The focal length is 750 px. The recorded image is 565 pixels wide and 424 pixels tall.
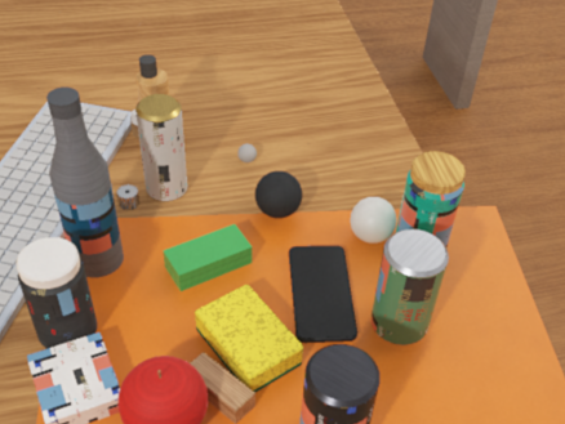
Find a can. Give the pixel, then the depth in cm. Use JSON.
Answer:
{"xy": [408, 286], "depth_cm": 74.1}

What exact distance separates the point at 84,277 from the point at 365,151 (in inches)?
18.26

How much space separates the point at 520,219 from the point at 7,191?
1418mm

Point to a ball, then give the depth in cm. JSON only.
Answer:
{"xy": [279, 195], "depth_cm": 90.8}

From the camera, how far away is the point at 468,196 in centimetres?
202.9

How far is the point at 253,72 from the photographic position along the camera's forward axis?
3.882ft

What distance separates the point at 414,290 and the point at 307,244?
20.7 centimetres

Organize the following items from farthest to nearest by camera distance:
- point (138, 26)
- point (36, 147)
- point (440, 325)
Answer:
point (138, 26), point (36, 147), point (440, 325)

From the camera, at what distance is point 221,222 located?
0.941m

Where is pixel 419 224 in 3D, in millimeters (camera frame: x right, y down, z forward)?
(155, 14, 838)

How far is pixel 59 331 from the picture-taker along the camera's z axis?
2.497ft

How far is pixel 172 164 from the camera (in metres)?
0.922

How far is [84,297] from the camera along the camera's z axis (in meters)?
0.756

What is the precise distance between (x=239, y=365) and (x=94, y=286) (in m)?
0.214

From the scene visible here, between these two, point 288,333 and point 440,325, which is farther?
point 440,325

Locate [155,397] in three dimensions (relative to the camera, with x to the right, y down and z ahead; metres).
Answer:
(-0.115, 0.168, 0.672)

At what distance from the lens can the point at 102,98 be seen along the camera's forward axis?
3.671 feet

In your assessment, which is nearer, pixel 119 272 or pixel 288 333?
pixel 288 333

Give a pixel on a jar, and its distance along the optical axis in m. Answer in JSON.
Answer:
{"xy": [56, 291], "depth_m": 0.722}

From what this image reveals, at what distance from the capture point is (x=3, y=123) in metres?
1.068
